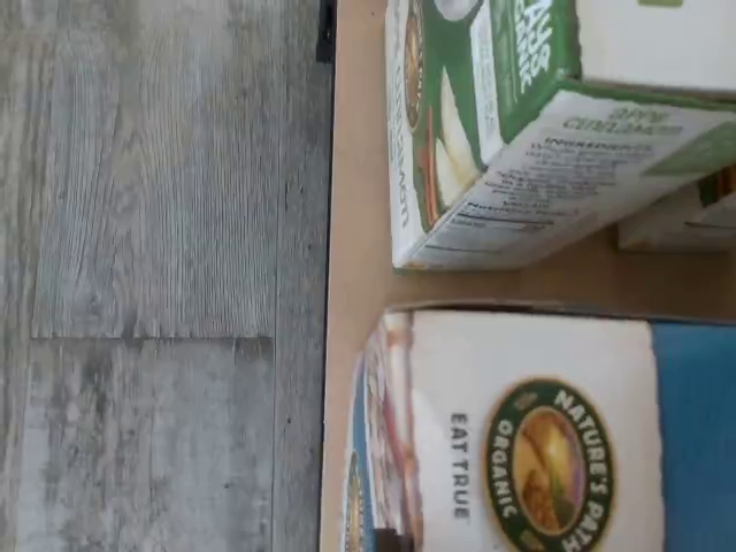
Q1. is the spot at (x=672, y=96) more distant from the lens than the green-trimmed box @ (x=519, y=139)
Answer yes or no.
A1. no

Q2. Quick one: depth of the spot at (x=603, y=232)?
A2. approx. 34.1 cm

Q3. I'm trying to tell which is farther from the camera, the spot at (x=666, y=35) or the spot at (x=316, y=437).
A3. the spot at (x=316, y=437)

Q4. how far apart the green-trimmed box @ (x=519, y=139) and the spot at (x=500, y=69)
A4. approx. 1.7 cm

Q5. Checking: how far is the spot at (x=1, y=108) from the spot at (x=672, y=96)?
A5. approx. 38.9 cm

